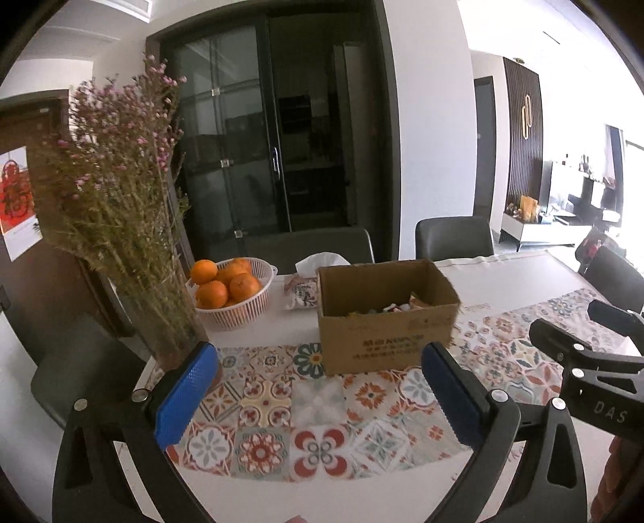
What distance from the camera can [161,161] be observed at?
265 mm

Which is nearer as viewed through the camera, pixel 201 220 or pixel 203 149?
pixel 203 149

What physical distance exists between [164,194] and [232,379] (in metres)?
0.36

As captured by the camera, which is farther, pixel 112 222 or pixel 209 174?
pixel 209 174

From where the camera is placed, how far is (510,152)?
6.313ft

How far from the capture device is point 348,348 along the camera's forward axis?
39.4 centimetres

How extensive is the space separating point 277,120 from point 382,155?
2.399ft

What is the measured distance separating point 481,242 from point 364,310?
63.7 cm

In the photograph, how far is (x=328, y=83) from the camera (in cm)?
135.4

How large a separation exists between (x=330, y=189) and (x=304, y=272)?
130.9cm

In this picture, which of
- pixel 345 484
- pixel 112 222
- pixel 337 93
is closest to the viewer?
pixel 112 222

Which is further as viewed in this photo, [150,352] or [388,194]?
[388,194]

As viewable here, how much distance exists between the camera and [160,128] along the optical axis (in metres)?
0.24

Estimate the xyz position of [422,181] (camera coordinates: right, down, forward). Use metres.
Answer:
(0.665, -0.594, 1.423)

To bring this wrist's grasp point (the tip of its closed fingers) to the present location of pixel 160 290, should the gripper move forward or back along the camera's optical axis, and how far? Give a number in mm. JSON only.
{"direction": "forward", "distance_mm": 177}

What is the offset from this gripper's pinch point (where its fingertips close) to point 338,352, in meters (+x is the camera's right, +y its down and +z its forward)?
(0.033, 0.097, 0.269)

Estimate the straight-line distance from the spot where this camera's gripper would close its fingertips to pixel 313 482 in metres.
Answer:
0.30

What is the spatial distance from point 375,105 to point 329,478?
1.84 m

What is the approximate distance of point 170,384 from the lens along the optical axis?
75 millimetres

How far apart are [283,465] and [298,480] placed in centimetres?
3.5

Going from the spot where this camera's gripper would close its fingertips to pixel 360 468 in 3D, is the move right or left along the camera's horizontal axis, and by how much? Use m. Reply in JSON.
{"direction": "right", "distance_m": 0.061}

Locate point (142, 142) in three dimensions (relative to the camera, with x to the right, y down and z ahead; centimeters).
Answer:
(-22.1, -16.5, 21.8)

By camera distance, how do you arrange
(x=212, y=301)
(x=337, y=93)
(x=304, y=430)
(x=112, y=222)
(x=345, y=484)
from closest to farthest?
(x=112, y=222)
(x=345, y=484)
(x=304, y=430)
(x=212, y=301)
(x=337, y=93)

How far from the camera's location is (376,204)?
1725 mm

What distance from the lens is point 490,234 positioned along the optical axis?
2.684 ft

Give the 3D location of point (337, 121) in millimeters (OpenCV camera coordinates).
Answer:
(133, -1074, 1506)

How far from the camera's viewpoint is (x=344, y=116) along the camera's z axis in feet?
4.67
